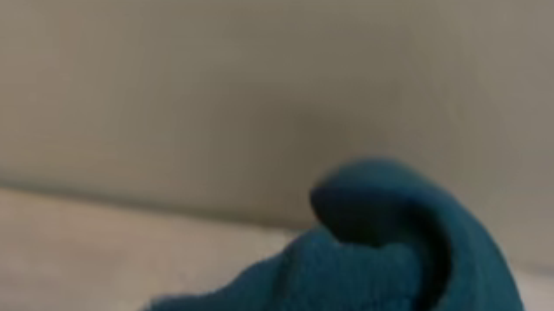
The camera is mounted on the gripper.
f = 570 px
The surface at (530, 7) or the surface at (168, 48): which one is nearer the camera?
the surface at (530, 7)
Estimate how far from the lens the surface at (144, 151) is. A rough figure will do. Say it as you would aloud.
twenty-one inches
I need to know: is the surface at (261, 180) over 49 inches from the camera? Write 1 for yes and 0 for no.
0
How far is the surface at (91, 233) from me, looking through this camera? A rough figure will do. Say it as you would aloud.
twenty-four inches
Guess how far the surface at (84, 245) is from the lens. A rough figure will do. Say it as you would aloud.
twenty-four inches
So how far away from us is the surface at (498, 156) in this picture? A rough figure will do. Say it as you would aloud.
eighteen inches
